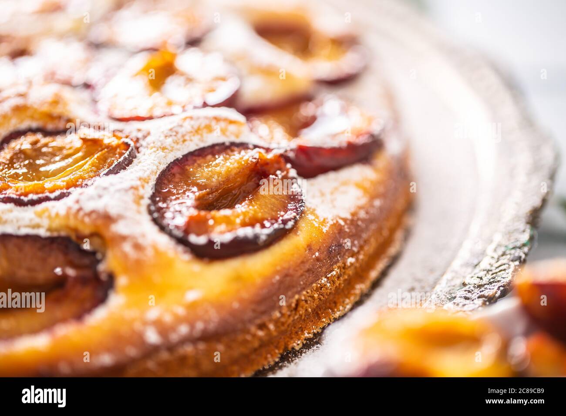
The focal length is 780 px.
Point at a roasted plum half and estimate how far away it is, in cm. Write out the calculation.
Location: (430, 346)
Opposite edges: (355, 342), (506, 349)
Apparent size = sqrt((506 - 355)^2 + (349 - 342)^2) = 151 px
Real size ≈ 4.0 cm
Depth = focal length * real size / apparent size = 780 * 4.0 / 151 = 20.7 cm
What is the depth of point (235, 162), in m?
0.25
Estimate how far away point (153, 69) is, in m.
0.30
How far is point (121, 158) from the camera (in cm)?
24.9
